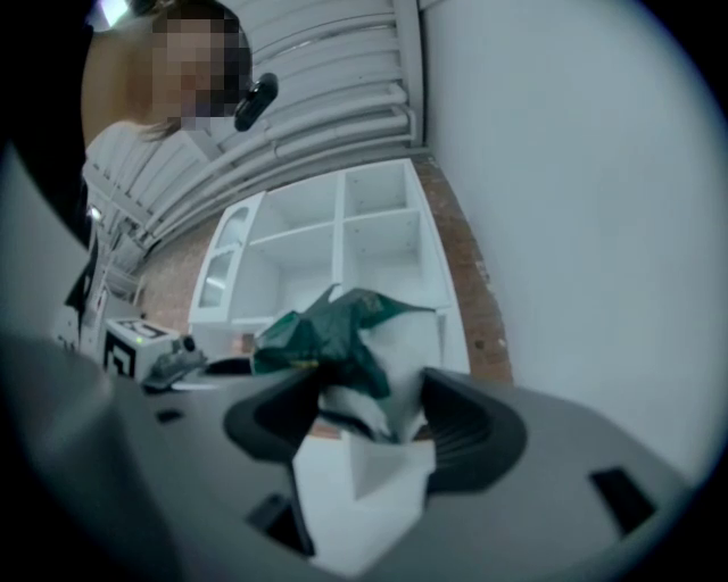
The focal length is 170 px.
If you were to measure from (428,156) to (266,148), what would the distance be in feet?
4.291

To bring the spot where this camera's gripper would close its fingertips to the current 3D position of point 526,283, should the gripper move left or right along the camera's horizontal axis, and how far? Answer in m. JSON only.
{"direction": "right", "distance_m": 0.559}

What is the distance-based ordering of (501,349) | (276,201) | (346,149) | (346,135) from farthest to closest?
(346,149) > (346,135) > (276,201) > (501,349)

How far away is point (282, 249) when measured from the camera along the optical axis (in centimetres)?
66.0

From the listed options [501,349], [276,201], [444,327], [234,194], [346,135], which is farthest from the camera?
[234,194]

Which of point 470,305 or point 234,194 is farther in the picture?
point 234,194

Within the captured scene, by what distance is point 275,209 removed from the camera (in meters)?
0.784

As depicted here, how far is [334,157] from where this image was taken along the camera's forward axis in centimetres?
117.5

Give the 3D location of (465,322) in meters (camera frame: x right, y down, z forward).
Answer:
(0.415, 0.150, 0.656)

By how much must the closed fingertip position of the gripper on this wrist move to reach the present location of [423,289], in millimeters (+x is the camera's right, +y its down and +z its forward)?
(233, -43, 559)

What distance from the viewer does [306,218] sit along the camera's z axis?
890 millimetres

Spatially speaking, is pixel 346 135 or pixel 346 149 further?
pixel 346 149

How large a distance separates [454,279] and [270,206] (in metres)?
0.956

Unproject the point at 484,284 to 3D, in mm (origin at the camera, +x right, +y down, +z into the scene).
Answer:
(534, -9, 696)

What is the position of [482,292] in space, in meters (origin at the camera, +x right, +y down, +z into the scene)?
(0.519, 0.027, 0.685)

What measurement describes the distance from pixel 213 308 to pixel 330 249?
51.7 centimetres

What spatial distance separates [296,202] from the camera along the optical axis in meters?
0.792

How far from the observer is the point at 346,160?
3.967 feet

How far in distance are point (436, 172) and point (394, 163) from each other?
580 mm

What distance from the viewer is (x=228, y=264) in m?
0.591

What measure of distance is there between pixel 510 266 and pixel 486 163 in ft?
1.454

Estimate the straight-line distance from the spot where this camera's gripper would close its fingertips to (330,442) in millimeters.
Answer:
654

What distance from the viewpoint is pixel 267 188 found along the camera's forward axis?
4.218 ft

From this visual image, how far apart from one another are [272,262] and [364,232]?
46.1cm

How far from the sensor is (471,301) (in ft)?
2.235

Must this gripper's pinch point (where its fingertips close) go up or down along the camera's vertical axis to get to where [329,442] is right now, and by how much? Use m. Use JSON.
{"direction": "down", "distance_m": 0.519}

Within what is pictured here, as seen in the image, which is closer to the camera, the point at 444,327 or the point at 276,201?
the point at 444,327
